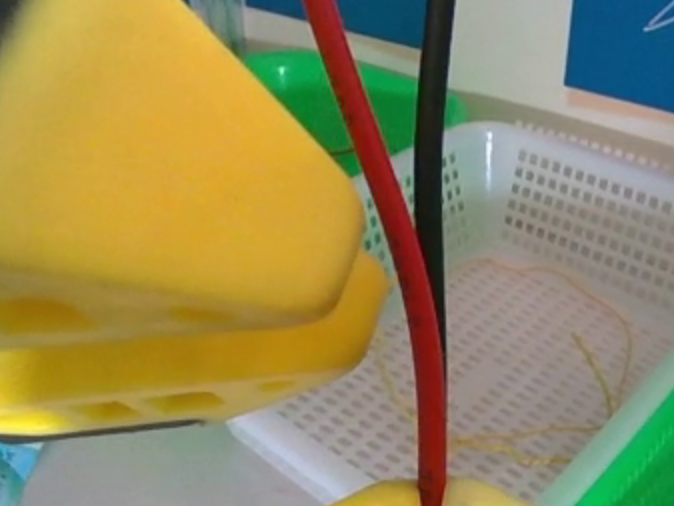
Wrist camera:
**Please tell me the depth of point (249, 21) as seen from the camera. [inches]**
33.7

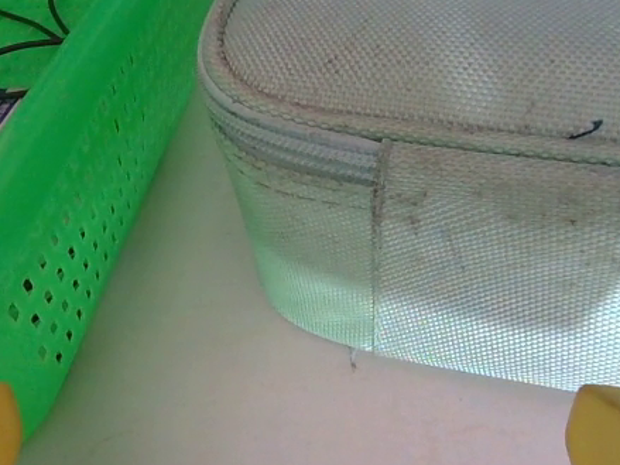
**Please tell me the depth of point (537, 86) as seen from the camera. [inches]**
4.3

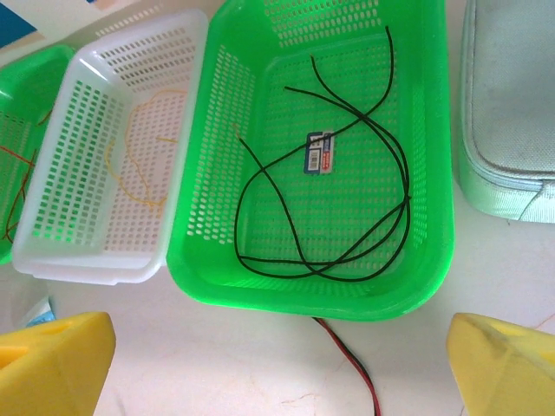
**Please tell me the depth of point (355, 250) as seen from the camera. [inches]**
14.2

